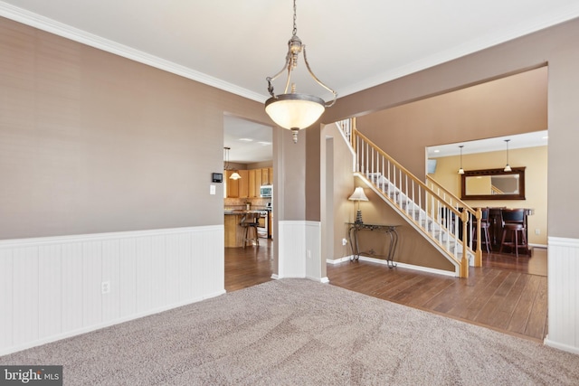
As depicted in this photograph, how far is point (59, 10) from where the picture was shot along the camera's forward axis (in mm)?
2229

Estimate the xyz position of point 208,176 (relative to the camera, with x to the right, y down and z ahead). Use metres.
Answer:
(-0.99, -0.20, 3.43)

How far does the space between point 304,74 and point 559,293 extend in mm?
3163

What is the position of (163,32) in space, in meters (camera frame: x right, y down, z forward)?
(-1.13, -1.44, 2.51)

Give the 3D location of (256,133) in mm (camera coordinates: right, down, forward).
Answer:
(-694, -1255, 5883)

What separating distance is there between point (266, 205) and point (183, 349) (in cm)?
741

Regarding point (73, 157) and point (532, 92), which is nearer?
point (73, 157)

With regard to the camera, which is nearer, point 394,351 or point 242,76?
point 394,351

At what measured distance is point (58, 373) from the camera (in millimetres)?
1891

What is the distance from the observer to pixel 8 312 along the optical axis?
84.8 inches

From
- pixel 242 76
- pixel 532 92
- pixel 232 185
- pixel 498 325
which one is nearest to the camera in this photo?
pixel 498 325

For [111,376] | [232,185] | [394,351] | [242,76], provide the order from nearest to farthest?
[111,376], [394,351], [242,76], [232,185]

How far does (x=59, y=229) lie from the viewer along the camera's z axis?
2.40 m

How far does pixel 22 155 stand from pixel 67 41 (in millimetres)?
1081

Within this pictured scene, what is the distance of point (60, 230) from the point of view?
2406 millimetres

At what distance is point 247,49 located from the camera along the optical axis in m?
2.78

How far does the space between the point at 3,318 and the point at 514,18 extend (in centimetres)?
469

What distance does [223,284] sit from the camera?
3.55 meters

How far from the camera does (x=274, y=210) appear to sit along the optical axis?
429 cm

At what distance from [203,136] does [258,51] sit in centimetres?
119

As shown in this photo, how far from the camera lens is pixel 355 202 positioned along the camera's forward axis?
573 centimetres

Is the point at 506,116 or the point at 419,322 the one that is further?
the point at 506,116

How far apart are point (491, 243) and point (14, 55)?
8.51 m
